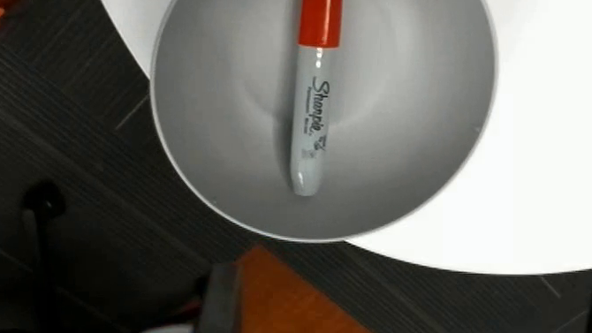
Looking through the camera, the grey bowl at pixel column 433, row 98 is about 37 centimeters away.
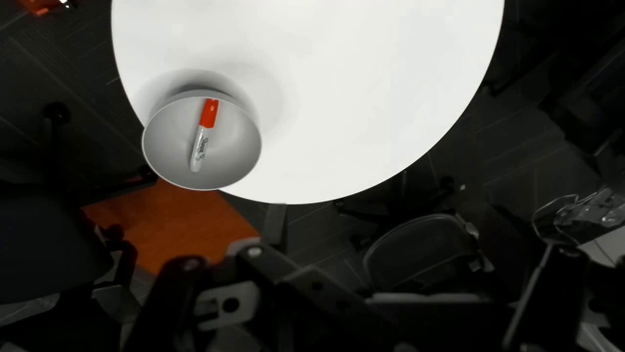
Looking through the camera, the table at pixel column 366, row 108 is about 63 centimeters away.
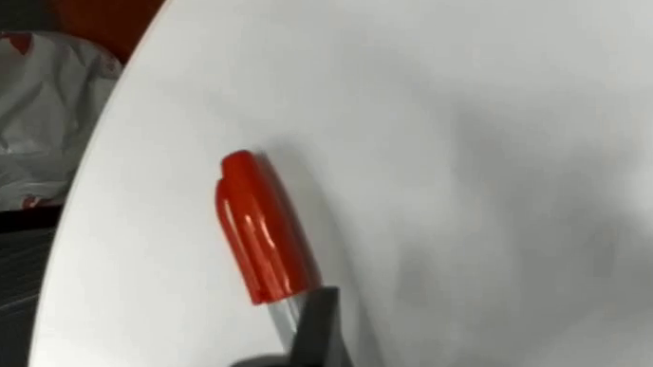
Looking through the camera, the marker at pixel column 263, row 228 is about 22 centimeters away.
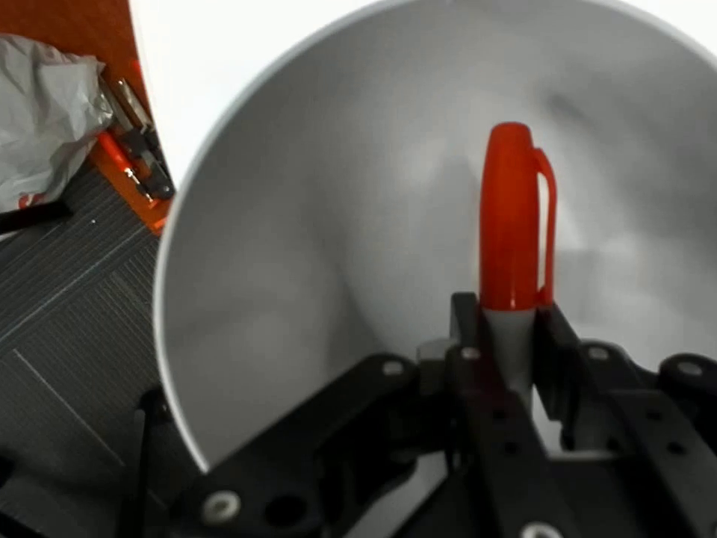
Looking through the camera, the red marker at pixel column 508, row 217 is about 15 centimeters away.
